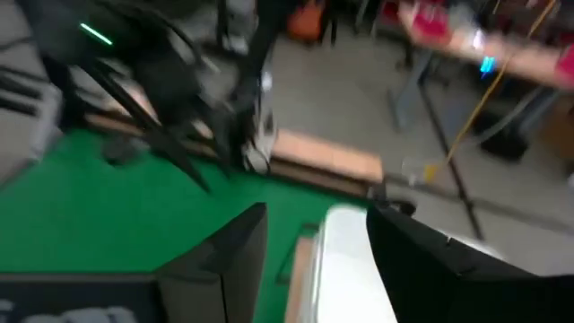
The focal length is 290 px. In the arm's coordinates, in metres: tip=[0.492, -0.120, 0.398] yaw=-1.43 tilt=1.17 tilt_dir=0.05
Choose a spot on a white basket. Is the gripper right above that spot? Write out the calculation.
White basket: at (345, 260)
Where the gripper would land: below the image
Error right in the image ≈ 0.112 m
Error up in the image ≈ 0.108 m
Image right, in the arm's axes = (cos(yaw), sin(yaw)) = (cos(-1.43), sin(-1.43)) = (0.140, -0.990)
Image up, in the arm's axes = (-sin(yaw), cos(yaw)) = (0.990, 0.140)
Move = error right · image right + error up · image up = 0.112 · (0.140, -0.990) + 0.108 · (0.990, 0.140) = (0.123, -0.096) m
Goal = tip + move = (0.492, -0.120) + (0.123, -0.096) = (0.615, -0.216) m
Length of the move = √(0.123² + (-0.096)²) = 0.156 m
Lined up (within 0.02 m)? 0.156 ≥ 0.02, so no
